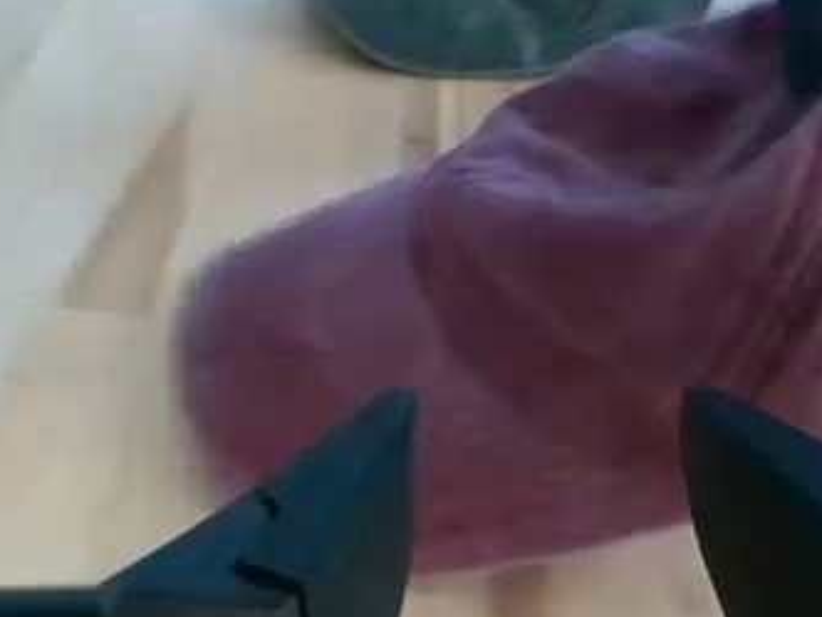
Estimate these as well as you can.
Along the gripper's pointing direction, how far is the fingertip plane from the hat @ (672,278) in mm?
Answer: 55 millimetres forward.
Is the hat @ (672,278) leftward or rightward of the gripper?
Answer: Right.
